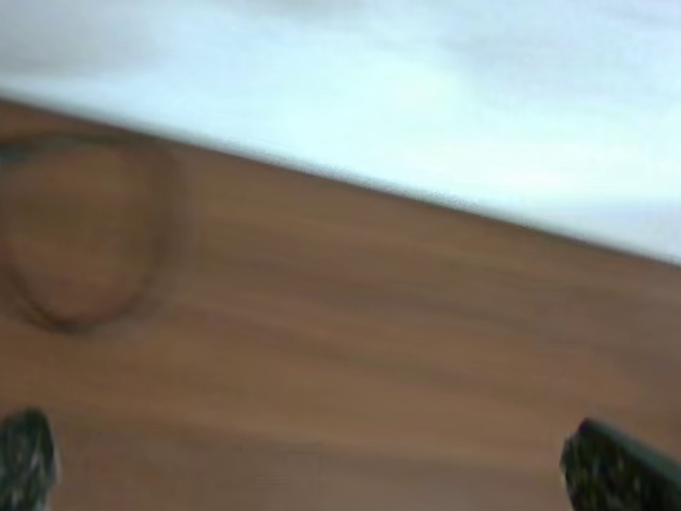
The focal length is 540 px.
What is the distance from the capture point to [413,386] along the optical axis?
31.9 cm

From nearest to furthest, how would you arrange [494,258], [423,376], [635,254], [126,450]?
[126,450]
[423,376]
[494,258]
[635,254]

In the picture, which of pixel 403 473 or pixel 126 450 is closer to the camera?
pixel 126 450

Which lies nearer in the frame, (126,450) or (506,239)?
(126,450)

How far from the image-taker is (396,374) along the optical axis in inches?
12.54

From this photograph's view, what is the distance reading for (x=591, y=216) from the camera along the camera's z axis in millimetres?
360

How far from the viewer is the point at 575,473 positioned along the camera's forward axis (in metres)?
0.10

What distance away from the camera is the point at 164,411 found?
10.60 inches

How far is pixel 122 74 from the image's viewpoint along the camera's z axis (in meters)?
0.26

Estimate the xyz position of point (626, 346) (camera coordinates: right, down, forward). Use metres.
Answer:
(0.200, 0.064, 0.384)

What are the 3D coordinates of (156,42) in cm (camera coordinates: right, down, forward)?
(-8.2, -9.5, 23.6)

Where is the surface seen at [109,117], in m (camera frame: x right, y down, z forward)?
(-0.128, -0.076, 0.295)

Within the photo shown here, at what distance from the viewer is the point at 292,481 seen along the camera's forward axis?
0.919 feet

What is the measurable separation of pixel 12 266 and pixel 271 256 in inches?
5.27

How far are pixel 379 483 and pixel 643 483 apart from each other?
0.24 m

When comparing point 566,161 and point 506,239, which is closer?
point 566,161

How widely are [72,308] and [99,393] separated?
0.04 m

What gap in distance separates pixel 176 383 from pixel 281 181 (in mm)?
133

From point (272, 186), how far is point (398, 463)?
0.576ft

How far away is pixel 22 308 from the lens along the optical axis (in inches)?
10.29

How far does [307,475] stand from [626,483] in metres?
0.23

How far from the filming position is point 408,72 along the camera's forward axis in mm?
244

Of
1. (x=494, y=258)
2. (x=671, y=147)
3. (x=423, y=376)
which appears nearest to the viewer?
(x=671, y=147)
